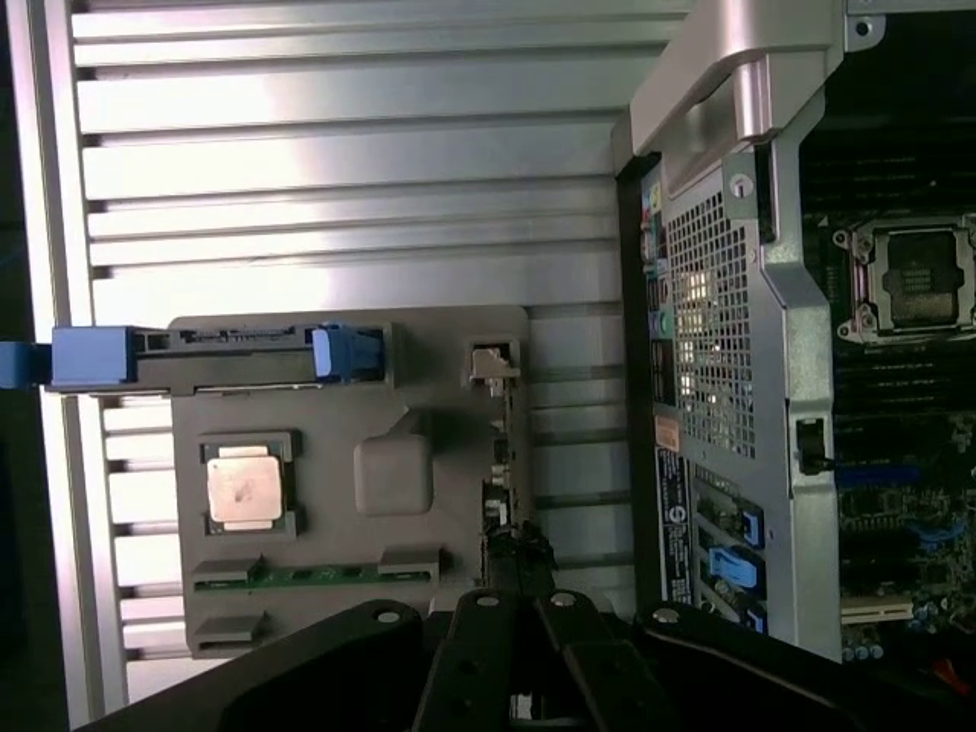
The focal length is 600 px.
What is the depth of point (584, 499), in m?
0.381
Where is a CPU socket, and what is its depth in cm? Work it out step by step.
Pixel: (912, 266)
Endpoints: (902, 220), (908, 342)
Span in the image = √((908 − 902)² + (342 − 220)²) = 122 px
Real span ≈ 7.3 cm
Depth = focal length × real span / span in the image = 600 × 7.3 / 122 = 35.9 cm
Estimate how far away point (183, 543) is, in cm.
36.4
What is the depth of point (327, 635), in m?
0.094
